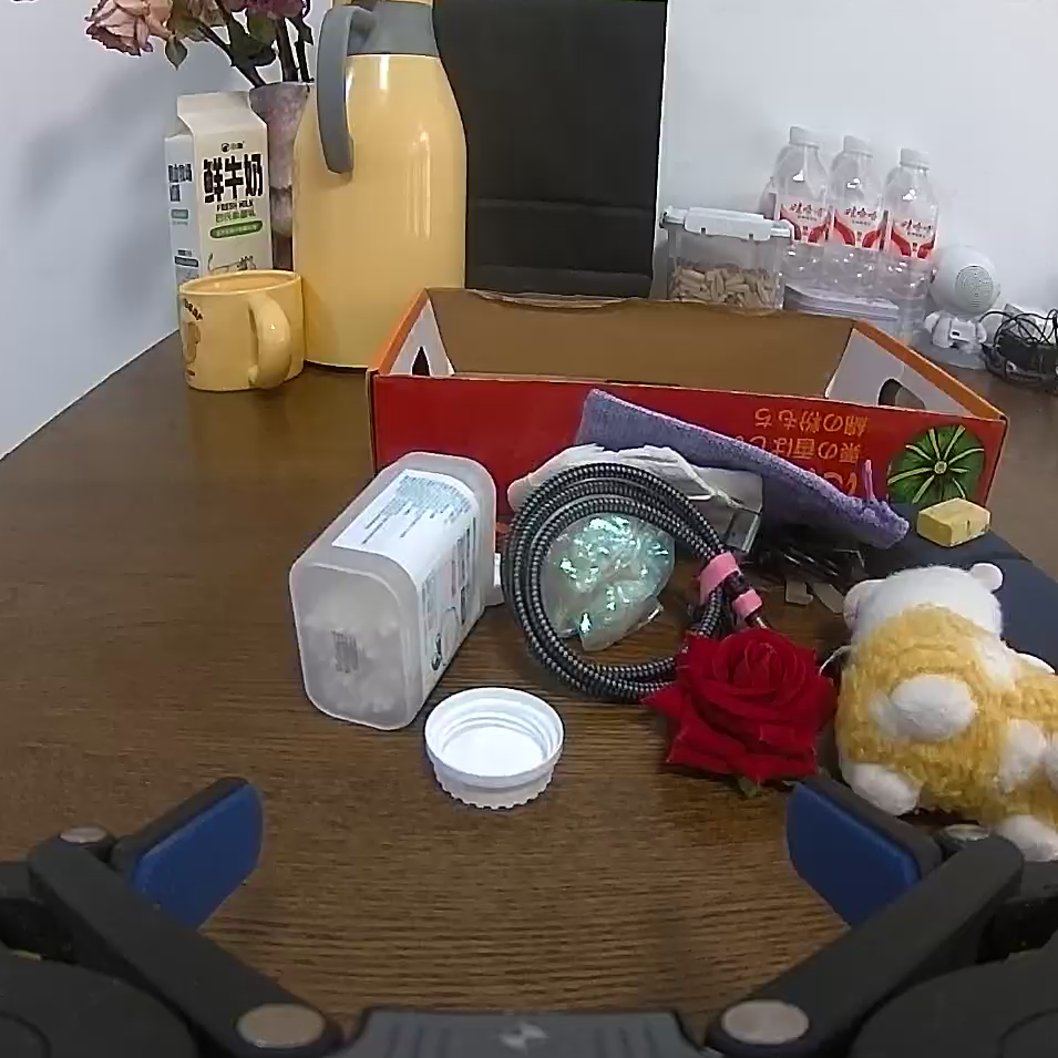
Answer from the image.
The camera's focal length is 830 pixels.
Seen from the camera, does the plush toy have to move closer or farther to get over to the red cardboard box @ x=731, y=368? -> farther
Seen from the wrist camera, is moving the white cap @ x=491, y=738 toward the translucent plastic bottle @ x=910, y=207 a move to the right or to the left? -> right
With the gripper fingers opening to 6.6 cm, is the white cap @ x=491, y=738 narrow enough to fit between them? -> yes
Toward which side of the frame must the white cap @ x=491, y=738 be moved to get to the plush toy? Say left or right. -> right
Relative to the white cap @ x=491, y=738, is the red cardboard box @ x=731, y=368 on the left or the right in the image? -> right
